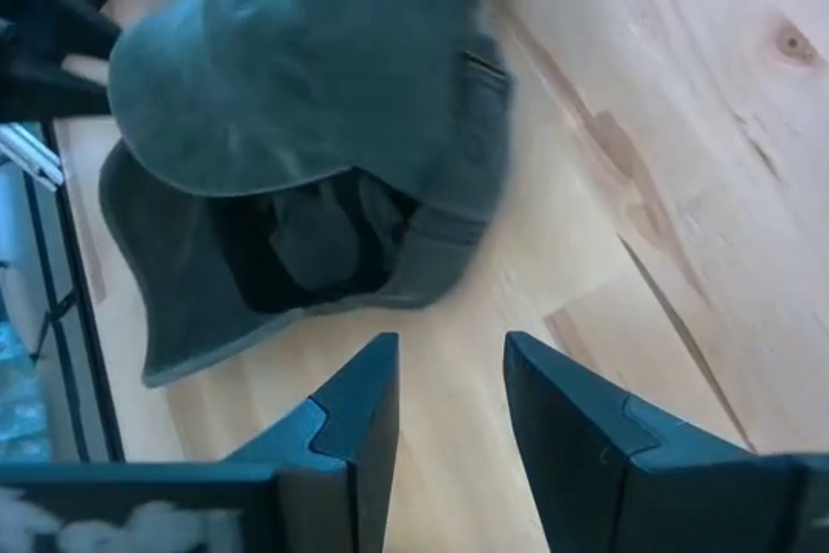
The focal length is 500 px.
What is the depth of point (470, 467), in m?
0.228
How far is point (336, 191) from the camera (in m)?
0.253
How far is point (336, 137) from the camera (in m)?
0.198
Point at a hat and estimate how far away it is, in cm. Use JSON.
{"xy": [274, 92], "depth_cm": 18.7}
